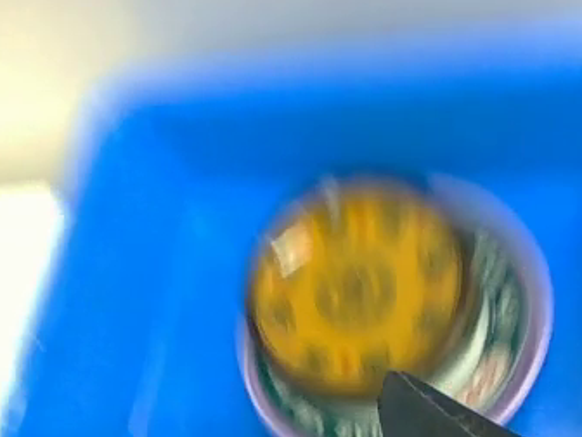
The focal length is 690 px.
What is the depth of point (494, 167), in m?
0.472
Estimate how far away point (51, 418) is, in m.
0.469
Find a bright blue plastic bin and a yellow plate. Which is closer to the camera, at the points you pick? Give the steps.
Bright blue plastic bin: at (581, 120), depth ≈ 41.1 cm
Yellow plate: at (359, 276), depth ≈ 46.5 cm
Depths: 41.1 < 46.5
Answer: bright blue plastic bin
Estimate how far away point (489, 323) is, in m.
0.417
